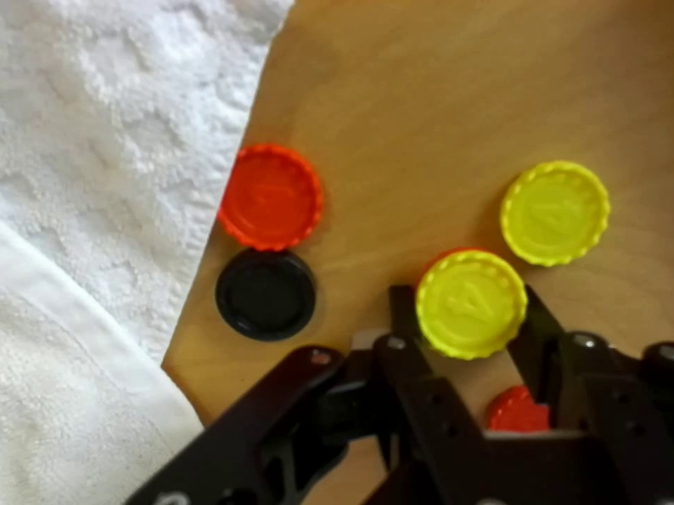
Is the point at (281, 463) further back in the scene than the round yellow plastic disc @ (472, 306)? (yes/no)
No.

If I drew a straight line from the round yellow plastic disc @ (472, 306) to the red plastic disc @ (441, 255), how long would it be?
Around 1.8cm, point to point.

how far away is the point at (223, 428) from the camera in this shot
I'd say 9.7cm.

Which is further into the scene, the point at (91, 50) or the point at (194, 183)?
I think the point at (194, 183).

